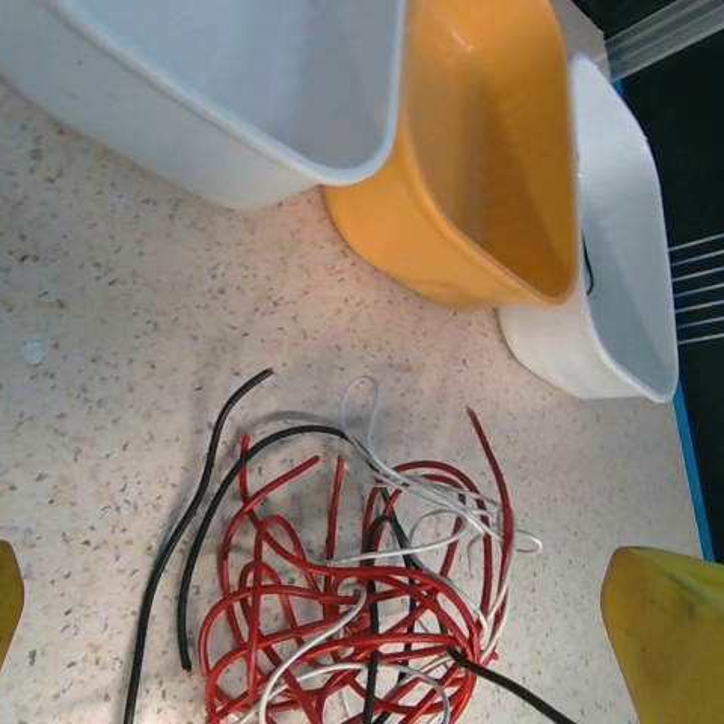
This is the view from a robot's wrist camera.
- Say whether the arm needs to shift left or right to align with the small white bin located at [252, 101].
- The lateral correction needed for the small white bin located at [252, 101] is to the left.
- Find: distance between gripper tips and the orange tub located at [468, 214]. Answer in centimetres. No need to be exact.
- The gap from the gripper tips to the orange tub located at [468, 214] is around 34 cm.
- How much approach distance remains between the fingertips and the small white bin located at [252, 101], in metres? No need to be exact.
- To be level with the small white bin located at [252, 101], the gripper must still advance 0.23 m.
